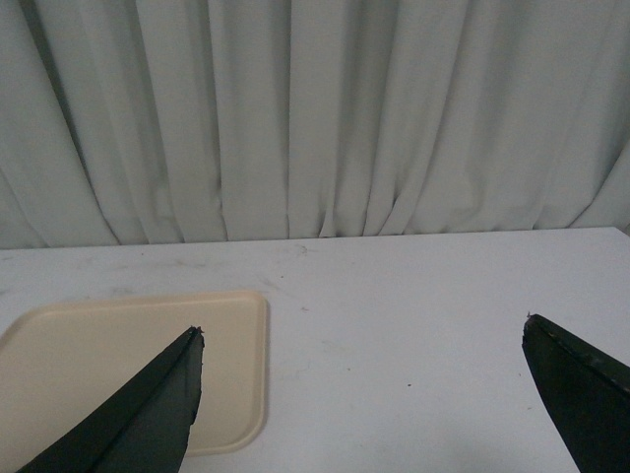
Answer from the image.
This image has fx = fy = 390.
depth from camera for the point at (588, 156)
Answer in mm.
approximately 582 mm
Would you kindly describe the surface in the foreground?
It is a flat, white tabletop with faint grey marks.
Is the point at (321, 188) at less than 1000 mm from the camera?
yep
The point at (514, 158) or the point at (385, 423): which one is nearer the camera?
the point at (385, 423)
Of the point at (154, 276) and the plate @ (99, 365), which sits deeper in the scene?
the point at (154, 276)
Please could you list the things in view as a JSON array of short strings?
["pale grey curtain", "white tabletop", "beige board or tray with rounded corners", "two dark gripper fingers"]
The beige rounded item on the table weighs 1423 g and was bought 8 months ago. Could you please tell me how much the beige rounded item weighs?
The beige rounded item weighs 1423 g.
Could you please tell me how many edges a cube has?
Twelve edges
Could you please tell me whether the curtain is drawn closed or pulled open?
The curtain is drawn closed.
